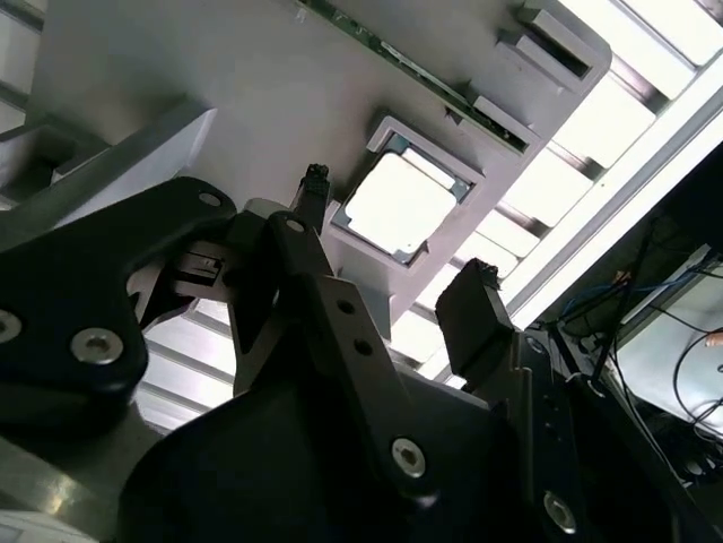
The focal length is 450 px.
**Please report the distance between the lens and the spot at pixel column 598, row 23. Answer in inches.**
7.6 inches

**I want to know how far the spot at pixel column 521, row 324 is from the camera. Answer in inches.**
11.1 inches

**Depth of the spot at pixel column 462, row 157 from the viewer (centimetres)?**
21.8 centimetres

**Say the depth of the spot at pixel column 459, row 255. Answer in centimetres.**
25.8 centimetres

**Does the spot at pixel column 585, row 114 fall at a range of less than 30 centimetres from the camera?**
Yes

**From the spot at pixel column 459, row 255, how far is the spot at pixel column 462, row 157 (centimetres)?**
6.2 centimetres

